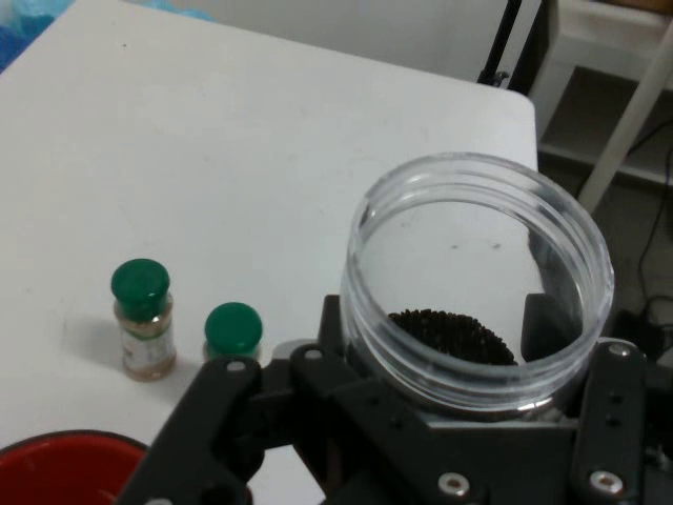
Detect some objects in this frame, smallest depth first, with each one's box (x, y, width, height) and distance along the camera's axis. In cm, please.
- red bowl: [0, 431, 146, 74], 38.3 cm
- spice jar with green lid: [204, 302, 59, 58], 39.5 cm
- spice jar with green lid: [111, 259, 65, 122], 40.5 cm

